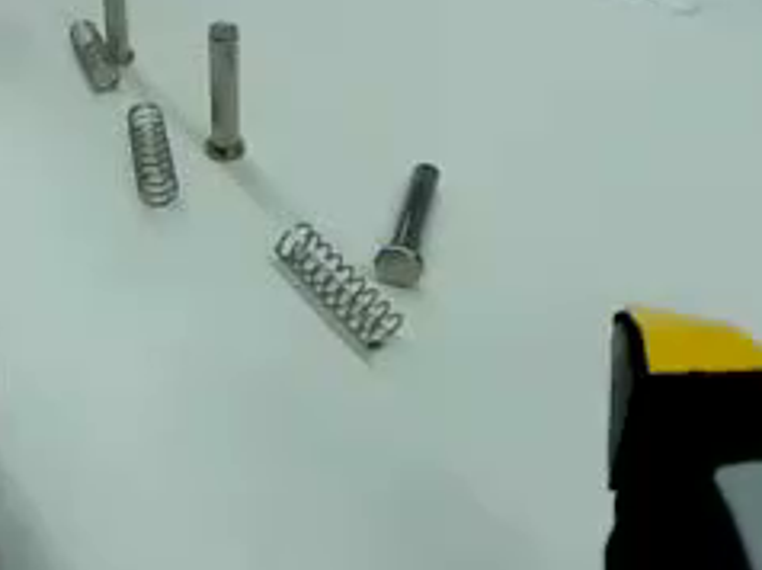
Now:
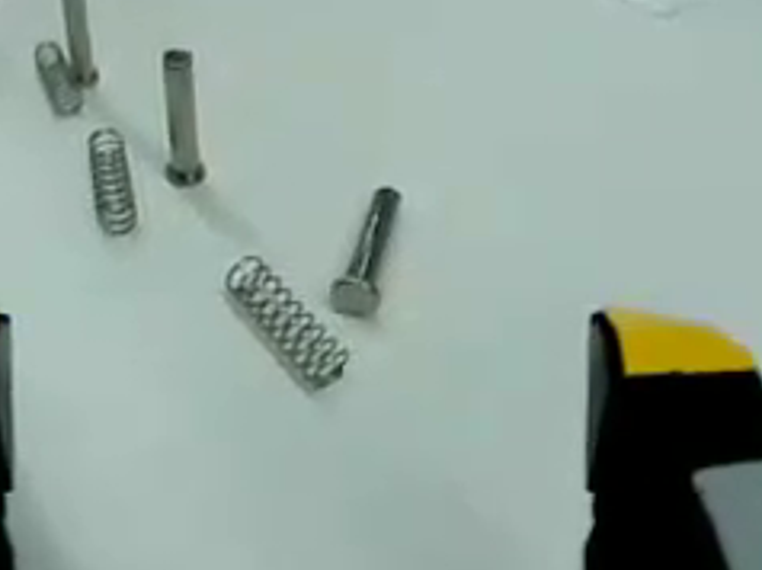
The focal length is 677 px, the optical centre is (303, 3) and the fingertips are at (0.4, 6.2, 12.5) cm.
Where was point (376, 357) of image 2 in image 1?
[423, 323]
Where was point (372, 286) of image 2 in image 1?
[417, 256]
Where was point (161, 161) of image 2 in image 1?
[201, 136]
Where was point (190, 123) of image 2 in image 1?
[232, 98]
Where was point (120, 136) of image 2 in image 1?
[159, 110]
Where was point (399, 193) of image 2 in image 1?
[438, 170]
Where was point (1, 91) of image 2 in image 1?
[35, 67]
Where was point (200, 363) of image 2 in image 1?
[242, 330]
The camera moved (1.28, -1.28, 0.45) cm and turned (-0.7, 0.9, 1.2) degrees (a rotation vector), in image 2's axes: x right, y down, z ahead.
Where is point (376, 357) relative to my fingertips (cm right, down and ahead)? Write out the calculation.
Match in image 1: (423, 323)
Lens distortion: too large to triangulate
Depth by eye ≈ 19.6 cm
Right of the camera ≈ 2.3 cm
Down from the camera ≈ 11.4 cm
Offset = (right, down, depth) - fingertips = (2.3, 11.4, 19.6) - (0.4, 6.2, 12.5) = (1.9, 5.2, 7.1) cm
If I closed now, would that point be between the fingertips? no
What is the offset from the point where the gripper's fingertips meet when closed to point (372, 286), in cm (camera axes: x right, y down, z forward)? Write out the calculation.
Match in image 1: (417, 256)
Lens distortion: too large to triangulate
Depth by eye ≈ 20.8 cm
Right of the camera ≈ 2.3 cm
Down from the camera ≈ 9.3 cm
Offset = (right, down, depth) - fingertips = (2.3, 9.3, 20.8) - (0.4, 6.2, 12.5) = (1.9, 3.1, 8.3) cm
If I closed now, would that point be between the fingertips? no
